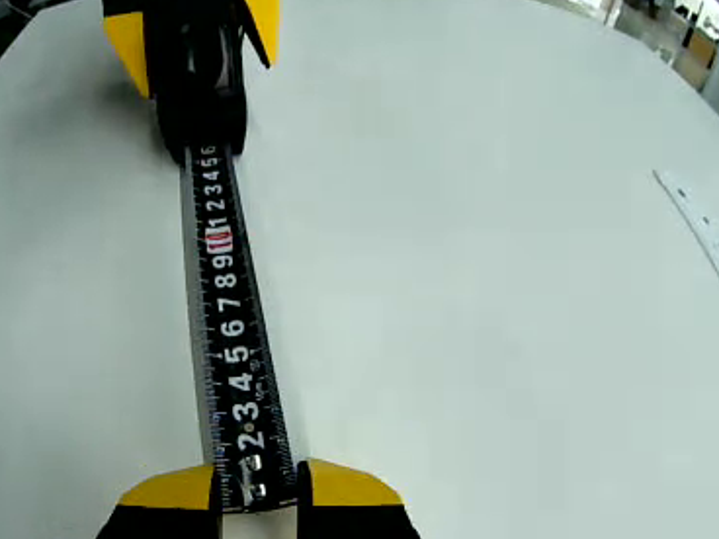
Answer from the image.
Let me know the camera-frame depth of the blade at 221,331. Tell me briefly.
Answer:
5.4 in or so.
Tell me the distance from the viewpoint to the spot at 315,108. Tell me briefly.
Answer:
9.8 in or so.
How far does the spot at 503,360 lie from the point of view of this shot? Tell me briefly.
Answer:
6.8 in.
